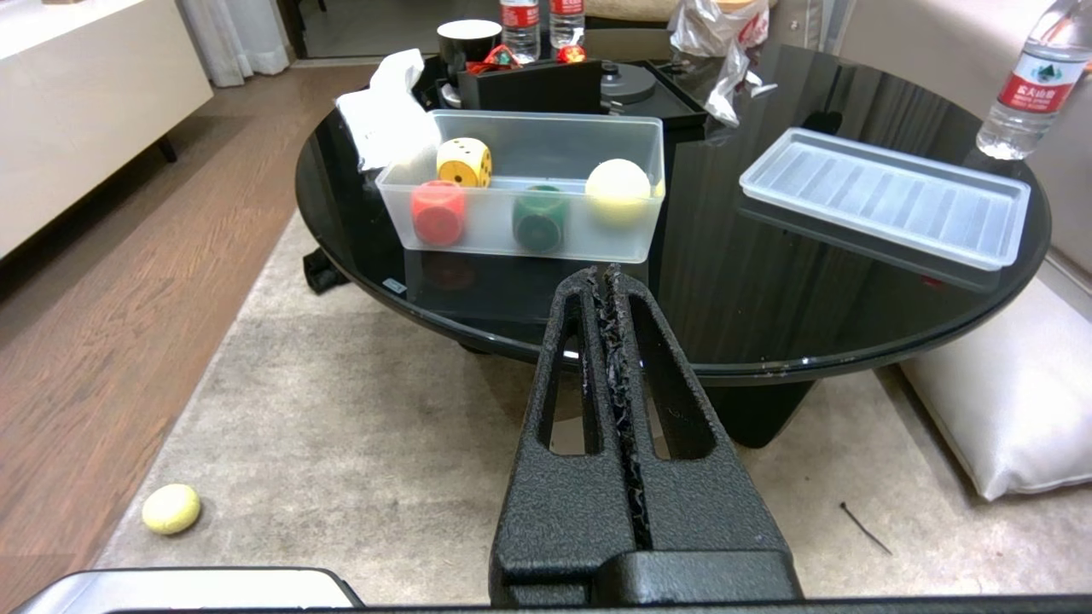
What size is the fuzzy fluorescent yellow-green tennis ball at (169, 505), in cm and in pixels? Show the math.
True span ~ 6.6 cm
Endpoints: (160, 488), (182, 531)
Apparent span = sqrt((182 - 160)**2 + (531 - 488)**2) = 48 px
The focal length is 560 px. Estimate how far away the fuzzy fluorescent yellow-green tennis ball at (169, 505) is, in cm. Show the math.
Depth = focal length * true span / apparent span = 560 * 6.6 / 48 = 77.0 cm
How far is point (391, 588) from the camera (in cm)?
70.5
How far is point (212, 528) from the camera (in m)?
0.77
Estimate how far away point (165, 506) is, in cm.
74.5
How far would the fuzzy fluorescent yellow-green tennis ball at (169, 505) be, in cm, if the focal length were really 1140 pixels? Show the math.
Depth = focal length * true span / apparent span = 1140 * 6.6 / 48 = 156.8 cm
